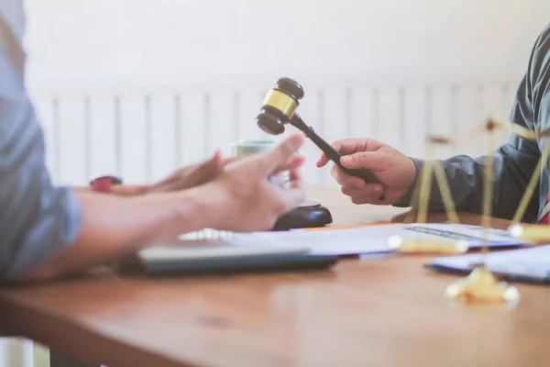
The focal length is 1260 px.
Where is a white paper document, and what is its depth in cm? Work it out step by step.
Pixel: (380, 237)
Edge pixels: (248, 234), (523, 242)
Apparent span = sqrt((523 - 248)^2 + (242 - 234)^2) = 275 px
Actual span ≈ 32.1 cm
Depth = focal length * actual span / apparent span = 1260 * 32.1 / 275 = 147.1 cm
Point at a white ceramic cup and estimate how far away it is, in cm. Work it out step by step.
Pixel: (256, 150)
Edge pixels: (238, 140), (289, 179)
Apparent span = sqrt((289 - 238)^2 + (179 - 140)^2) = 64 px
Actual span ≈ 8.4 cm
Depth = focal length * actual span / apparent span = 1260 * 8.4 / 64 = 165.4 cm
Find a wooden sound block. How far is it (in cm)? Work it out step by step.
Pixel: (304, 216)
Edge pixels: (275, 223), (329, 212)
Apparent span = sqrt((329 - 275)^2 + (223 - 212)^2) = 55 px
Actual span ≈ 7.0 cm
Depth = focal length * actual span / apparent span = 1260 * 7.0 / 55 = 160.4 cm
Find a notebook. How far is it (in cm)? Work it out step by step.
Pixel: (220, 258)
Edge pixels: (119, 263), (334, 256)
Apparent span = sqrt((334 - 119)^2 + (263 - 256)^2) = 215 px
Actual span ≈ 22.1 cm
Depth = focal length * actual span / apparent span = 1260 * 22.1 / 215 = 129.5 cm
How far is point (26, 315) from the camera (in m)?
1.177
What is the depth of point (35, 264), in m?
1.225
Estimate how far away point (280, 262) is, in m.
1.298
